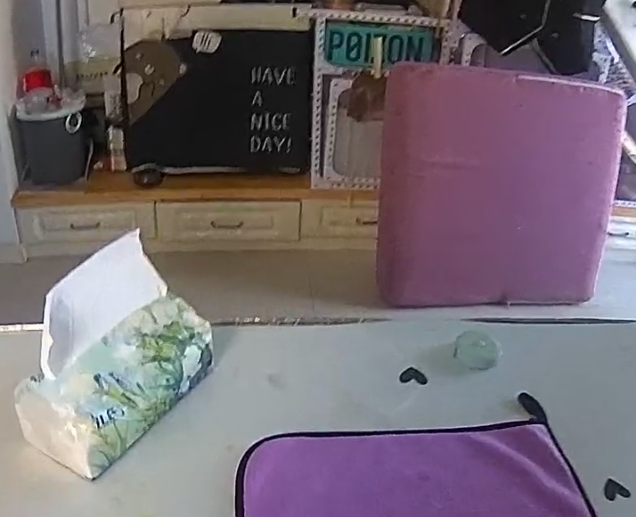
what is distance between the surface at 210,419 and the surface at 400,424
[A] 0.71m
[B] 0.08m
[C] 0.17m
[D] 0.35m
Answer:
[C] 0.17m
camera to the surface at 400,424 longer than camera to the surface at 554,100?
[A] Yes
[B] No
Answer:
[B] No
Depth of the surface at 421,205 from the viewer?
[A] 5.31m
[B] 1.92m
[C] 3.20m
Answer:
[B] 1.92m
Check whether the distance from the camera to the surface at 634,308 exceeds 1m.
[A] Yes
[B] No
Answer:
[A] Yes
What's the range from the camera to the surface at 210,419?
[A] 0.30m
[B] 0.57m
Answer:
[B] 0.57m
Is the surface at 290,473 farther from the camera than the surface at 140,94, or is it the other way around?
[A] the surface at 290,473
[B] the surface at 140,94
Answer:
[B] the surface at 140,94
